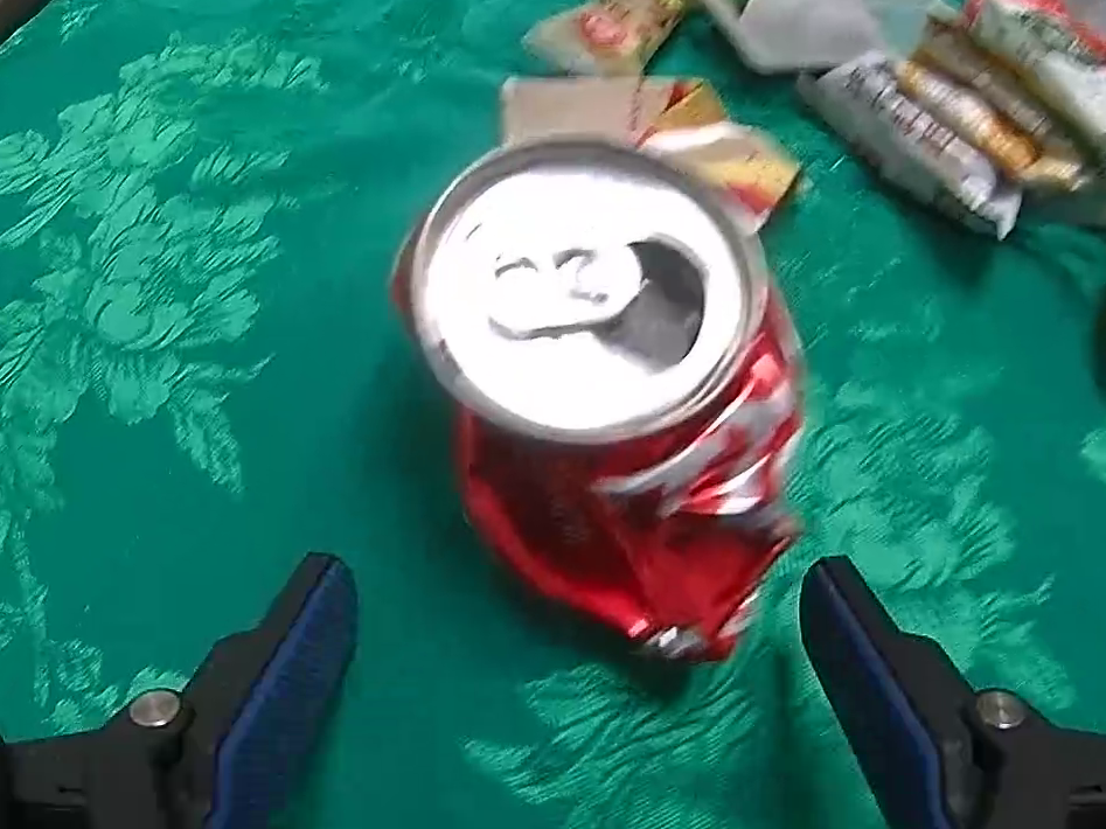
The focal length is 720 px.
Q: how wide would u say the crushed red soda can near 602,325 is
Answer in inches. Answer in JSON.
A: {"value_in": 2.5}
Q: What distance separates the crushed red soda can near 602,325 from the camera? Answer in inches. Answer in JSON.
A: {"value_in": 4.2}
